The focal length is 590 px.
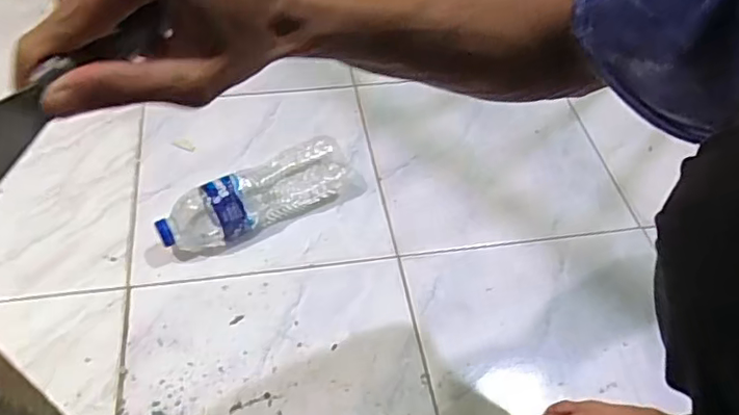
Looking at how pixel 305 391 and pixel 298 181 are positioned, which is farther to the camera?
pixel 298 181

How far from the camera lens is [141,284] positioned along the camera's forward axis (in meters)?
0.641

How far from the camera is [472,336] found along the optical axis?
62.8cm

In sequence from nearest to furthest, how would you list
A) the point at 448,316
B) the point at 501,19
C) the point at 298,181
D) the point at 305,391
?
1. the point at 501,19
2. the point at 305,391
3. the point at 448,316
4. the point at 298,181

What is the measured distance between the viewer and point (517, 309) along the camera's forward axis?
650mm

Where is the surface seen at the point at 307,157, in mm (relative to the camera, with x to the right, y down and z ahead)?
(-75, -60, 713)

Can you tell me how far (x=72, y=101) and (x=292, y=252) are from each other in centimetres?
45.5

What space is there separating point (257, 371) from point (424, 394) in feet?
0.549

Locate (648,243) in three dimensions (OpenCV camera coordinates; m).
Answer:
(0.327, 0.043, 0.706)

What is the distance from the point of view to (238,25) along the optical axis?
0.256 m

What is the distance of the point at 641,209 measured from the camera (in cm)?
74.0

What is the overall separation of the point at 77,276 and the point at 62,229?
0.070 meters

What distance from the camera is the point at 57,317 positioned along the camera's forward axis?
60.8cm

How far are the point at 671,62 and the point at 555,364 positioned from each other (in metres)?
0.372

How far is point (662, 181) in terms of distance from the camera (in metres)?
0.759

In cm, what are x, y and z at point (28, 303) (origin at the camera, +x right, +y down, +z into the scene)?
(-35.7, 10.0, 61.1)

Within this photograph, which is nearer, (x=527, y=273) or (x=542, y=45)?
(x=542, y=45)

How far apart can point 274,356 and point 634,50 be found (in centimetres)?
42.9

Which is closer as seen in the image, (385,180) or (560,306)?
(560,306)

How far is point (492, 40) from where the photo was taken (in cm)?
36.9

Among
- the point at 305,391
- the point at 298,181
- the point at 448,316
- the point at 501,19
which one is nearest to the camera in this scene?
the point at 501,19

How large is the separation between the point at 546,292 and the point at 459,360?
0.132 m

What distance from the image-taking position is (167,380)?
575 mm
